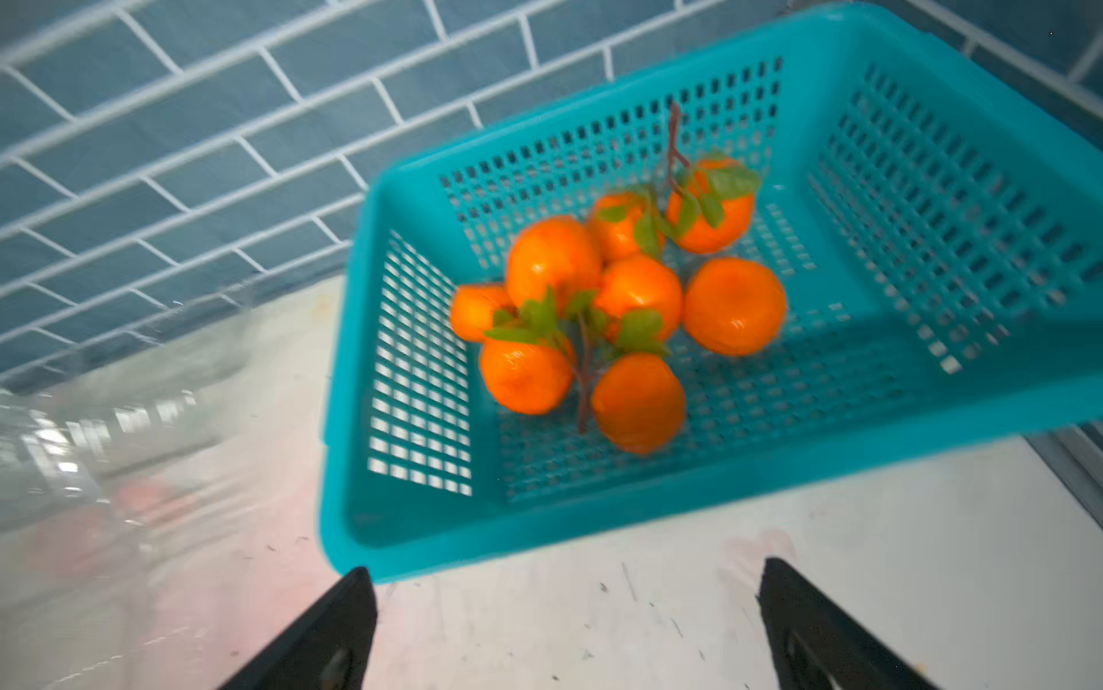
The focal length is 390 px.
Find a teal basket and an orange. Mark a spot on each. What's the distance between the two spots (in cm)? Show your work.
Teal basket: pixel (925, 228), depth ≈ 23.6 cm
Orange: pixel (733, 312), depth ≈ 24.2 cm
Difference in the image plane ≈ 12.3 cm
Depth difference = 24.2 - 23.6 = 0.6 cm
Straight-line distance = sqrt(difference in the image plane^2 + depth difference^2) = sqrt(12.3^2 + 0.6^2) = 12.3 cm
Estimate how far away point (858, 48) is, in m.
0.254
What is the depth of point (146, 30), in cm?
27.4
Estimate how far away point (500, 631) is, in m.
0.237
